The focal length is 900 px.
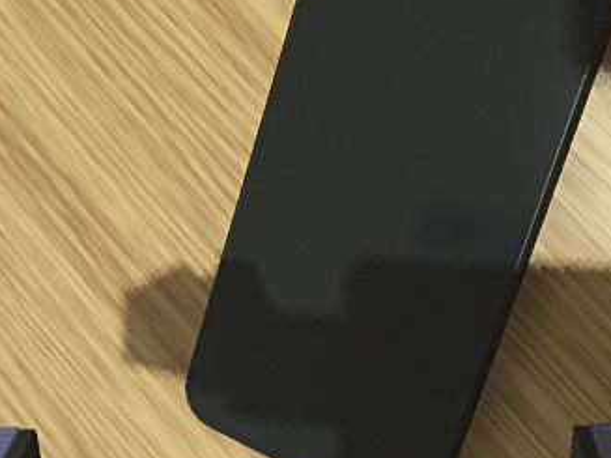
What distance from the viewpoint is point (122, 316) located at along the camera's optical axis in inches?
10.83

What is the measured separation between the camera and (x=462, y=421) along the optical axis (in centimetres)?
22.8

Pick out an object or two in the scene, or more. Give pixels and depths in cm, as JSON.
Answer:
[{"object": "phone", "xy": [402, 172], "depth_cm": 22.3}]

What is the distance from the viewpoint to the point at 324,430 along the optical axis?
244 millimetres

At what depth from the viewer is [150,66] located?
258 millimetres

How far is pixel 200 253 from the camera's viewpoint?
261mm

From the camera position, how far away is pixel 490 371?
231mm

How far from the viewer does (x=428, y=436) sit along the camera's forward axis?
0.23 metres

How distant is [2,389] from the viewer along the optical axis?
0.30 metres

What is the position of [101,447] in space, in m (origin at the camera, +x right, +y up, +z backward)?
(-0.061, -0.065, -0.286)
